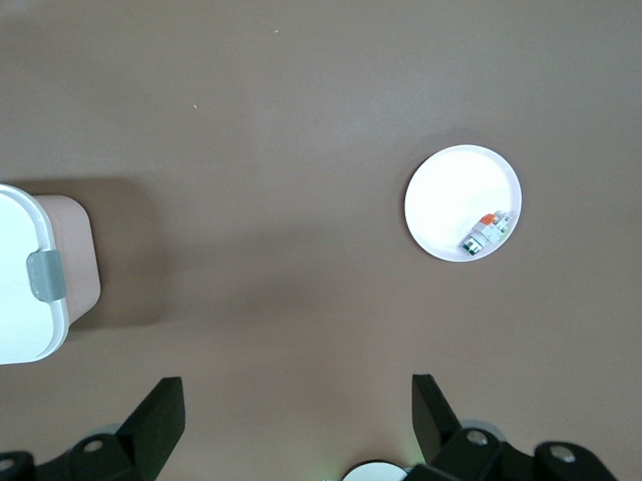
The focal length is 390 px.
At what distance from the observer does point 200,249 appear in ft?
2.105

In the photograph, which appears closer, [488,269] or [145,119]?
[145,119]

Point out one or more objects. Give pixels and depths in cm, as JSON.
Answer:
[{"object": "pale round plate", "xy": [446, 194], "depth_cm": 62.1}, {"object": "white box", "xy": [19, 292], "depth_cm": 49.2}]

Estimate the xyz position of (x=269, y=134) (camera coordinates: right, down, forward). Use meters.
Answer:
(-0.084, -0.168, 0.607)

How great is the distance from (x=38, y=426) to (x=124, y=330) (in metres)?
0.258

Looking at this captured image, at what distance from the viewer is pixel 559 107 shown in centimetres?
59.9

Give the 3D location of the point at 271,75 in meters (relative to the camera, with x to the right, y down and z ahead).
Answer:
(-0.079, -0.254, 0.590)

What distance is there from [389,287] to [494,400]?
29.1 cm

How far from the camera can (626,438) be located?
71.0cm

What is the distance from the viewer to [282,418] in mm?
702

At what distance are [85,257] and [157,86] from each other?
28.7cm

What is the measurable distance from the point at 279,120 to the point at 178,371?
0.466 metres

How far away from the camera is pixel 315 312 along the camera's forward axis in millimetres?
663

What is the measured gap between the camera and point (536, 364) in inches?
26.85

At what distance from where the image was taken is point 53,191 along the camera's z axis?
2.041ft

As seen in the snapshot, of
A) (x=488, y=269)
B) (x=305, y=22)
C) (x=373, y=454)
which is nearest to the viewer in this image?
(x=305, y=22)

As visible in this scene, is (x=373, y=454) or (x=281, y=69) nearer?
(x=281, y=69)

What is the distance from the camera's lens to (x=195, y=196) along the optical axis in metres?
0.625
